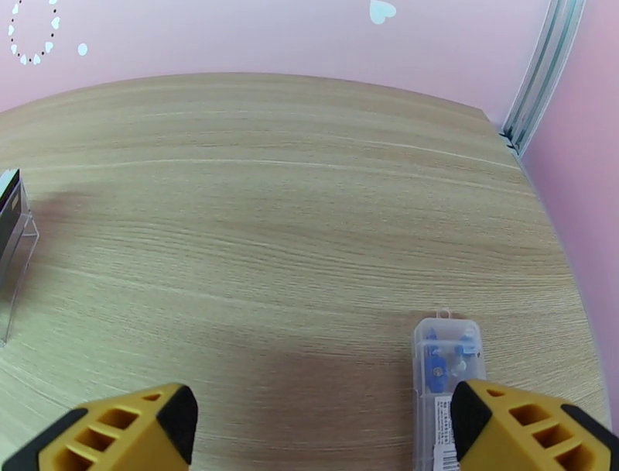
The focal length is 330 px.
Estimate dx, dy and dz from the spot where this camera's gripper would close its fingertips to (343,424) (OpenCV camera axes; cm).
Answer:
(0.9, 4.3, 5.7)

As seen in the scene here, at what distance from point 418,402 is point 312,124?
26.3cm

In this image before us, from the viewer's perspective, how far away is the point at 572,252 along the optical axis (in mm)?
298

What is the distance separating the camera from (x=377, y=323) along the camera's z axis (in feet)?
0.612

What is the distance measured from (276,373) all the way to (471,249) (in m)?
0.168

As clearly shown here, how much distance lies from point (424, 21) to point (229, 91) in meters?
0.261

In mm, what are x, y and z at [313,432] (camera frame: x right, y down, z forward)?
(-3, 95, 143)

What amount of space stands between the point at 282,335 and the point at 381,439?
8.0cm

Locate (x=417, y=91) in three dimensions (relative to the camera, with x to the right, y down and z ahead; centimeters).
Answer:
(13.5, -21.0, 40.1)

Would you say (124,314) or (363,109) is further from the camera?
(363,109)

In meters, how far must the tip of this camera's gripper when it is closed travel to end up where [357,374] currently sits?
0.080

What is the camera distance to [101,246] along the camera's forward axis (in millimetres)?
194

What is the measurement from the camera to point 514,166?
320mm

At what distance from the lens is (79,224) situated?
0.665ft

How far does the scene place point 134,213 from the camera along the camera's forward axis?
0.708 feet

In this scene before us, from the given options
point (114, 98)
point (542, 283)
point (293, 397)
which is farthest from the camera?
point (114, 98)

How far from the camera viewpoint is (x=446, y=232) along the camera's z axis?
0.782 feet

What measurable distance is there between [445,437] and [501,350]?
7.9cm

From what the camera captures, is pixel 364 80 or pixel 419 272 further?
pixel 364 80

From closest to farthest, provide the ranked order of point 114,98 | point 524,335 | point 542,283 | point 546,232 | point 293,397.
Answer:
point 293,397 → point 524,335 → point 542,283 → point 546,232 → point 114,98

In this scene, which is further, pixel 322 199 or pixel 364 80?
pixel 364 80

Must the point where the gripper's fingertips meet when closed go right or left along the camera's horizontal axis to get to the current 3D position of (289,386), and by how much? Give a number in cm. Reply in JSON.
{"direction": "left", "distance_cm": 1.8}

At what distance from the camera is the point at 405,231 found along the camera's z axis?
0.234 metres

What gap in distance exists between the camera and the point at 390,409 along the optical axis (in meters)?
0.154

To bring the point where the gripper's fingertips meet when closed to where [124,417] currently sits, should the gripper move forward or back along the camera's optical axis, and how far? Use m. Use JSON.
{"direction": "back", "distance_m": 0.021}

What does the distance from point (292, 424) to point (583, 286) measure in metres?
0.342

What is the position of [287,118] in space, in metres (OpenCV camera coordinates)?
(-0.033, -0.127, 0.313)
